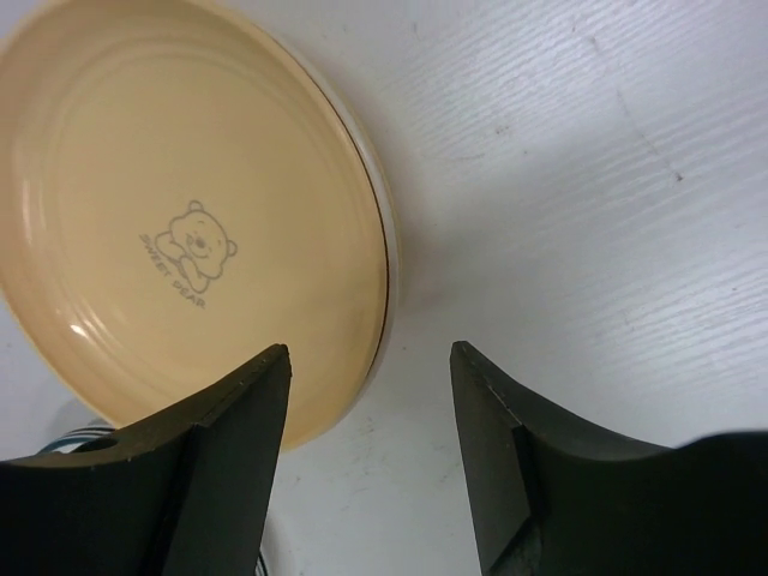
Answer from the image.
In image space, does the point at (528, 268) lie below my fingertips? no
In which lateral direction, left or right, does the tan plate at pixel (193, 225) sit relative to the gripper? left
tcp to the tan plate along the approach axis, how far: 8.9 cm
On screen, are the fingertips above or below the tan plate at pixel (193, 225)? below
